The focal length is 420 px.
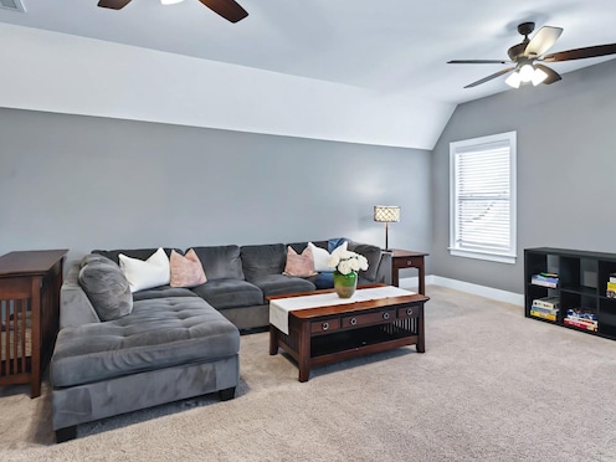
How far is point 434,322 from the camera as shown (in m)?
4.52

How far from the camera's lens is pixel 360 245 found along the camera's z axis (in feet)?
17.4

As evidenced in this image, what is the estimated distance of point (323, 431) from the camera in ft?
8.07

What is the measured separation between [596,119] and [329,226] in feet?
11.2

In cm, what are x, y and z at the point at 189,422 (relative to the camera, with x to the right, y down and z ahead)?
(-69, 113, 260)

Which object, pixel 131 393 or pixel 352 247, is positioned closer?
pixel 131 393

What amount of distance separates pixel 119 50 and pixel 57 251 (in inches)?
76.3

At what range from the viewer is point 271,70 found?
14.6 ft

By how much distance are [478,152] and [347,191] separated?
1967 millimetres

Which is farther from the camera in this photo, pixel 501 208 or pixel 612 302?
pixel 501 208

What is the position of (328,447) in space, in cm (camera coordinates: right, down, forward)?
(12, 115, 230)

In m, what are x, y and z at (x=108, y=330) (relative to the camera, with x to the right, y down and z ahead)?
(-1.25, 0.62, 2.78)

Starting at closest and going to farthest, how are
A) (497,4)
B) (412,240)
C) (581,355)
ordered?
(497,4) < (581,355) < (412,240)

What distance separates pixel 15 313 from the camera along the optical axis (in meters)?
2.96

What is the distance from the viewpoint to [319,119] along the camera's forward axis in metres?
5.36

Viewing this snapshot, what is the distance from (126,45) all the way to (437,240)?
4.96m

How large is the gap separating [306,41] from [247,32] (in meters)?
0.52

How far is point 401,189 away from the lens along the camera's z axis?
6.34 m

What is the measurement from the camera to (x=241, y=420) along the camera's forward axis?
2612 mm

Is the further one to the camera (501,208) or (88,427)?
(501,208)

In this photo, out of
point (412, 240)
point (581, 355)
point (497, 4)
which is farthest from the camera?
point (412, 240)

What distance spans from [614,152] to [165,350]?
15.0ft

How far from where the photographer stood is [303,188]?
18.3 ft
